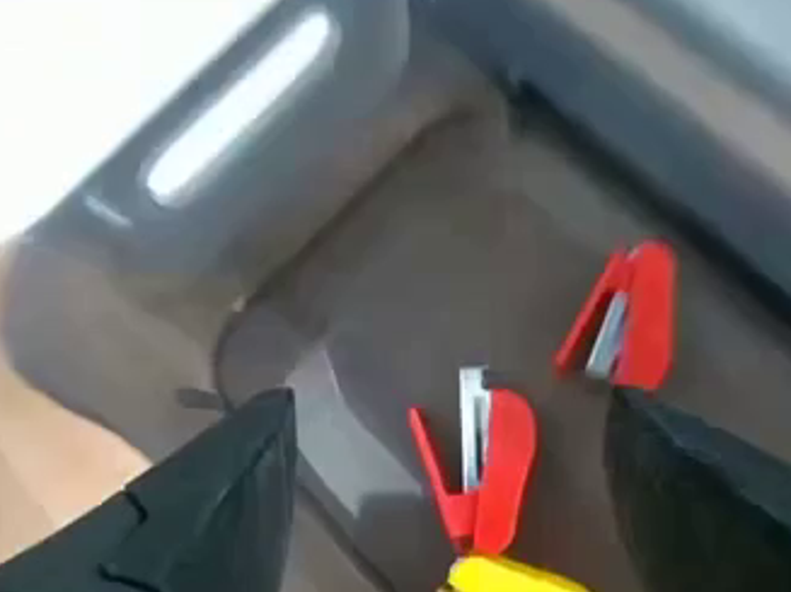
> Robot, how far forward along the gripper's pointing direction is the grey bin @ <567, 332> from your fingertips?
approximately 3.8 in
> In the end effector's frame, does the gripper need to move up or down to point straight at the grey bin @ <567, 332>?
down
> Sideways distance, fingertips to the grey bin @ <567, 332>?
1.5 in to the right
